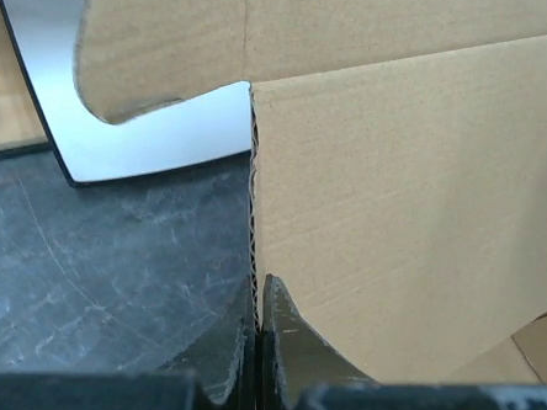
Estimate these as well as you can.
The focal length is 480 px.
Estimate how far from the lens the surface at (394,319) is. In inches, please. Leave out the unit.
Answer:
8.6
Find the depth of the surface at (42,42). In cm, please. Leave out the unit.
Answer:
36.7
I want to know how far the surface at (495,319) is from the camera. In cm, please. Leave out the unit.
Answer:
28.8
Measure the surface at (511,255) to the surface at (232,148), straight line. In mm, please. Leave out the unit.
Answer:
204
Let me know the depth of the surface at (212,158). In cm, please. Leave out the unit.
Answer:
35.8
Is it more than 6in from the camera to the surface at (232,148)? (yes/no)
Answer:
Yes
